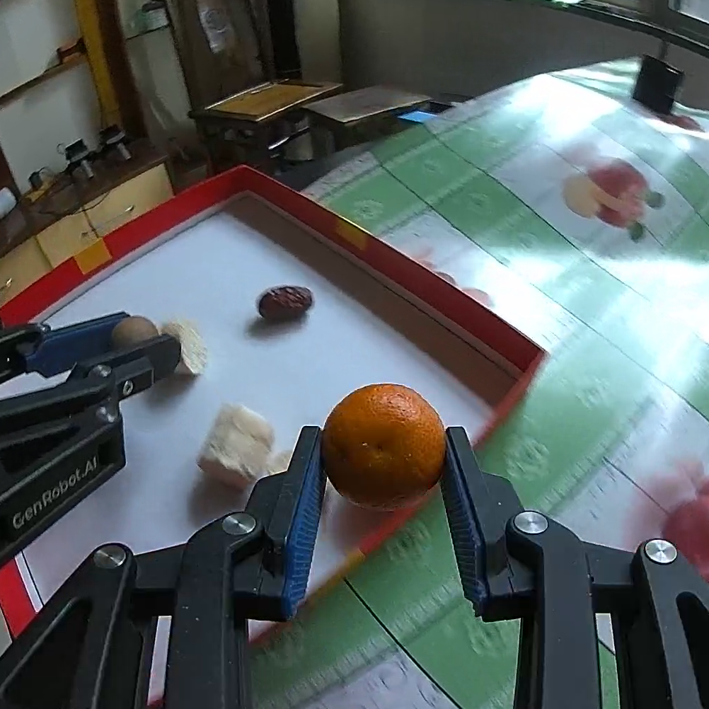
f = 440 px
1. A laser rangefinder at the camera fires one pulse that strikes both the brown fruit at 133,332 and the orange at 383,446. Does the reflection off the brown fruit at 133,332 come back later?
yes
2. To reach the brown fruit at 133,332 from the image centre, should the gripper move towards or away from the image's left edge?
towards
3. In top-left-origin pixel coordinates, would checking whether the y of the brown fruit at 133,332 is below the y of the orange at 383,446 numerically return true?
yes
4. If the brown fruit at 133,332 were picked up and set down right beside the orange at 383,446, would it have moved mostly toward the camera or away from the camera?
toward the camera
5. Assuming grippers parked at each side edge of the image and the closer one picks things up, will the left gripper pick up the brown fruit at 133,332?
yes
